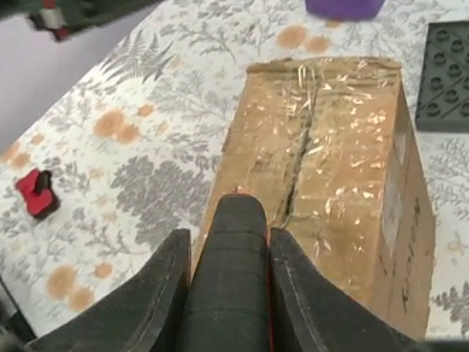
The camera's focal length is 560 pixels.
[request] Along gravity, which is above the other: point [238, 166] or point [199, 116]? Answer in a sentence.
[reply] The one that's higher is point [238, 166].
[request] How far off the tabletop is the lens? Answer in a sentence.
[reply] The camera is 19.1 in above the tabletop.
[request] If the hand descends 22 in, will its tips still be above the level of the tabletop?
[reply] No
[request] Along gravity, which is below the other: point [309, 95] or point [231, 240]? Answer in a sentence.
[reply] Of point [309, 95] and point [231, 240], point [309, 95] is lower.
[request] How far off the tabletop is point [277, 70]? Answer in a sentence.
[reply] Point [277, 70] is 8.5 in above the tabletop.
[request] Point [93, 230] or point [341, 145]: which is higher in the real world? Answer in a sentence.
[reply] The one that's higher is point [341, 145].
